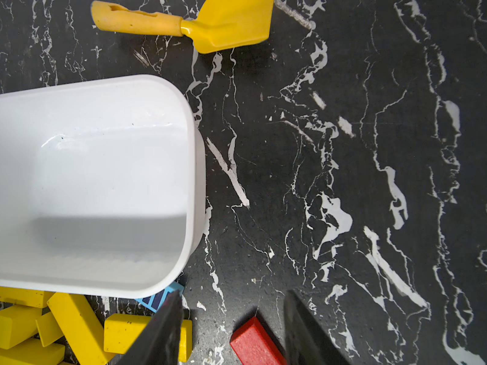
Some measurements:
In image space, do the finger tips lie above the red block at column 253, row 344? Yes.
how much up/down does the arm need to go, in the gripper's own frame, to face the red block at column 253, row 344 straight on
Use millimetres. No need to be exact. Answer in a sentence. Relative to where the jaws point in the wrist view, the red block at column 253, row 344 is 110 millimetres down.
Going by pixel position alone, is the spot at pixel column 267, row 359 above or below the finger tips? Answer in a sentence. In the picture, the spot at pixel column 267, row 359 is below the finger tips.
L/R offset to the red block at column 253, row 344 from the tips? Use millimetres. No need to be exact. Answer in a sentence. Measured sideways from the fingers, the position of the red block at column 253, row 344 is 17 millimetres to the right.
